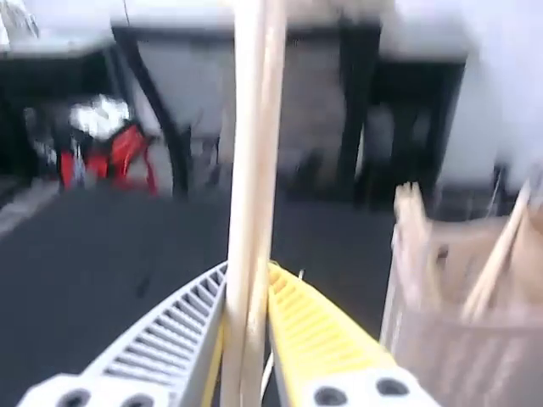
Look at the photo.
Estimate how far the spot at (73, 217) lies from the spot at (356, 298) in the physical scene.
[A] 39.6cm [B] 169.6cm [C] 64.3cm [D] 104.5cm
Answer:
A
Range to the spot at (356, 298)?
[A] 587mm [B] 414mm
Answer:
B
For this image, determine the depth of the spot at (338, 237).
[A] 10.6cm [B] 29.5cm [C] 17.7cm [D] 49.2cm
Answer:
D
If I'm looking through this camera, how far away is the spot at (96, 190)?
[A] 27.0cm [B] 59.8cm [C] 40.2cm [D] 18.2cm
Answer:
B
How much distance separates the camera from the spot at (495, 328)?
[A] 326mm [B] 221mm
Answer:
B
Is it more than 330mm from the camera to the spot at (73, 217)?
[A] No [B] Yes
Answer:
B
